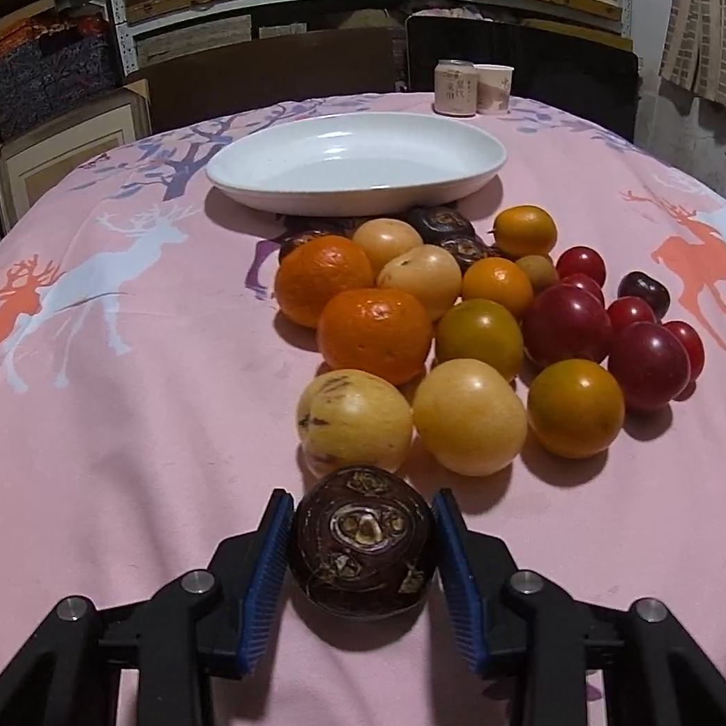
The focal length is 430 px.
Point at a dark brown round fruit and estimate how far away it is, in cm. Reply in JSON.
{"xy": [365, 548], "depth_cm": 9.9}
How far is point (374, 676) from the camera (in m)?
0.10
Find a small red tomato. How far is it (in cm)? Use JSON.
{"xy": [581, 259], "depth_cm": 20.9}
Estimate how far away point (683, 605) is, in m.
0.10
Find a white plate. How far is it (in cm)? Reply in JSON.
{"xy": [345, 164], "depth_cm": 35.9}
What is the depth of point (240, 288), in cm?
23.8
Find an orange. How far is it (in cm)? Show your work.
Location: (330, 265)
Endpoints: (279, 307), (360, 247)
Apparent span = sqrt((360 - 279)^2 + (307 - 247)^2) = 101 px
Actual span: about 4.7 cm
Distance from the camera = focal length * actual span / apparent span = 430 * 4.7 / 101 = 20.0 cm
